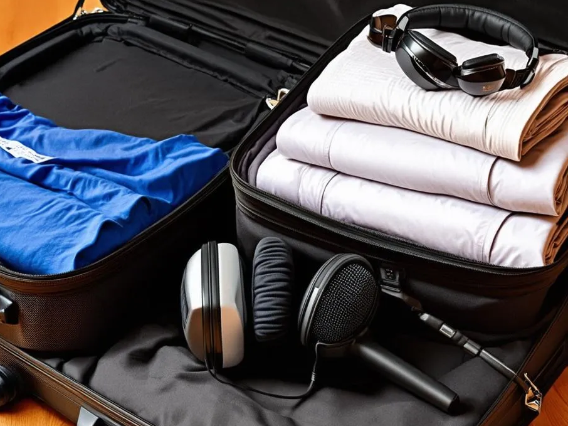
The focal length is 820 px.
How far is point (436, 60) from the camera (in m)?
0.984
